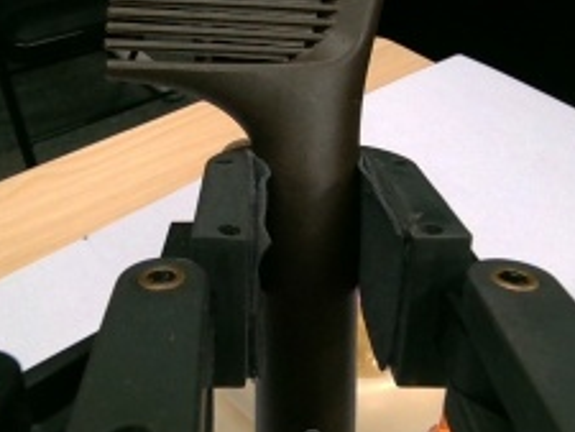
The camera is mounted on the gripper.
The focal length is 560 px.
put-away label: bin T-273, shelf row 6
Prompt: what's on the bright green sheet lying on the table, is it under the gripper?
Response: the sheet is white, not green, and it's below the gripper

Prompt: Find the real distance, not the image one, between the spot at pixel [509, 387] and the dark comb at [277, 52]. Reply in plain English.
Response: The distance of the spot at pixel [509, 387] from the dark comb at [277, 52] is about 6.5 centimetres.

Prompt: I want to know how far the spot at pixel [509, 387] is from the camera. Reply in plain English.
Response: The image puts the spot at pixel [509, 387] at a depth of 6.1 centimetres.

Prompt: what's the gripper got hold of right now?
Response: a dark brown comb-like thing, by its handle

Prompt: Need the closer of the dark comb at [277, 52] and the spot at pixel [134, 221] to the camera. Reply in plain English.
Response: Between the dark comb at [277, 52] and the spot at pixel [134, 221], the one more in the foreground is the dark comb at [277, 52].

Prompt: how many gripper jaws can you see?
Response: there are two gripper jaws.

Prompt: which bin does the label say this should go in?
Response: bin T-273

